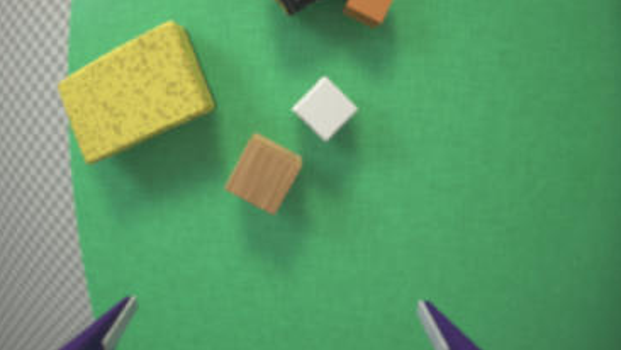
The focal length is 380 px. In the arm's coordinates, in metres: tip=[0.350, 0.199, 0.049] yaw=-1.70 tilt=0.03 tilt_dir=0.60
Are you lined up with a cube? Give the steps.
Cube: at (324, 109)
Where the gripper would land: (287, 194)
Error right in the picture: about 0.022 m
Error up in the picture: about 0.058 m
Picture right, in the arm's axes = (cos(yaw), sin(yaw)) = (cos(-1.70), sin(-1.70)) = (-0.129, -0.992)
Picture up, in the arm's axes = (-sin(yaw), cos(yaw)) = (0.992, -0.129)
Move = error right * picture right + error up * picture up = 0.022 * (-0.129, -0.992) + 0.058 * (0.992, -0.129) = (0.055, -0.029) m
Target = tip + move = (0.350, 0.199) + (0.055, -0.029) = (0.405, 0.170) m
Length of the move = sqrt(0.055^2 + (-0.029)^2) = 0.062 m
Lined up (within 0.02 m)? 0.062 >= 0.02, so no
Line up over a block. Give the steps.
Block: at (263, 174)
Where the gripper would land: (287, 194)
Error right in the picture: about -0.013 m
Error up in the picture: about 0.022 m
Picture right, in the arm's axes = (cos(yaw), sin(yaw)) = (cos(-1.70), sin(-1.70)) = (-0.129, -0.992)
Picture up, in the arm's axes = (-sin(yaw), cos(yaw)) = (0.992, -0.129)
Move = error right * picture right + error up * picture up = -0.013 * (-0.129, -0.992) + 0.022 * (0.992, -0.129) = (0.024, 0.010) m
Target = tip + move = (0.350, 0.199) + (0.024, 0.010) = (0.374, 0.209) m
Length of the move = sqrt(0.024^2 + 0.010^2) = 0.026 m
Lined up to begin with (within 0.02 m)? 0.026 >= 0.02, so no
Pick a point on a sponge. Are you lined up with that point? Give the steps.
Sponge: at (136, 92)
Where the gripper would land: (287, 194)
Error right in the picture: about -0.089 m
Error up in the picture: about 0.070 m
Picture right, in the arm's axes = (cos(yaw), sin(yaw)) = (cos(-1.70), sin(-1.70)) = (-0.129, -0.992)
Picture up, in the arm's axes = (-sin(yaw), cos(yaw)) = (0.992, -0.129)
Move = error right * picture right + error up * picture up = -0.089 * (-0.129, -0.992) + 0.070 * (0.992, -0.129) = (0.081, 0.079) m
Target = tip + move = (0.350, 0.199) + (0.081, 0.079) = (0.431, 0.278) m
Length of the move = sqrt(0.081^2 + 0.079^2) = 0.113 m
Lined up (within 0.02 m)? 0.113 >= 0.02, so no
